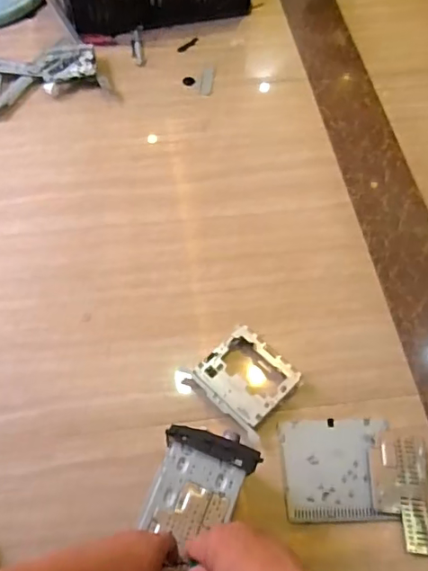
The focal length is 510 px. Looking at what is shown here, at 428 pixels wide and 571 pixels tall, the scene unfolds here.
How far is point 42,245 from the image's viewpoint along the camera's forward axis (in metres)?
1.008

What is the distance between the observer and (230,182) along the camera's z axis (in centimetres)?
110.4

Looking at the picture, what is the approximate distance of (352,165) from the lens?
3.819ft

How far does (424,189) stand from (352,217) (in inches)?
8.11

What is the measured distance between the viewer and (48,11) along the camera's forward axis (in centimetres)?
142.1

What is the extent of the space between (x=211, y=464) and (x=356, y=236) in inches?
24.21

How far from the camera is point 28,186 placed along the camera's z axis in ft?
3.563

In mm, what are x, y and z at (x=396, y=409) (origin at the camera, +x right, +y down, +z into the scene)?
(307, 212, 878)

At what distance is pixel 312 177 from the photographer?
1135mm

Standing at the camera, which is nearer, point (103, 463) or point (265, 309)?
point (103, 463)

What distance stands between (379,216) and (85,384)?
68.1 centimetres

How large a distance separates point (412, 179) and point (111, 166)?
645mm

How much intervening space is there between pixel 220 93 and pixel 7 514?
1.030 m

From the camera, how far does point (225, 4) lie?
1.399m

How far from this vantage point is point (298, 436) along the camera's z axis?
0.848 metres

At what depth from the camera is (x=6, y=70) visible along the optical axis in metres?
1.283

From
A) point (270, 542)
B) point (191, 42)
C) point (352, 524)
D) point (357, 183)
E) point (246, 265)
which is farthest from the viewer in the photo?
point (191, 42)

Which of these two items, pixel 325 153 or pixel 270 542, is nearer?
pixel 270 542

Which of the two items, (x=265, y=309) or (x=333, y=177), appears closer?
(x=265, y=309)

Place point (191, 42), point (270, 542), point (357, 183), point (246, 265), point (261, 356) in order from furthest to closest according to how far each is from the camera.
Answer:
point (191, 42), point (357, 183), point (246, 265), point (261, 356), point (270, 542)

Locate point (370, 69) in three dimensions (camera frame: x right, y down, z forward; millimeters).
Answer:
(388, -534, 1341)

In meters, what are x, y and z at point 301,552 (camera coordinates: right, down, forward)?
(0.131, 0.401, 0.756)

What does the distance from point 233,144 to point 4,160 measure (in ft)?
1.676
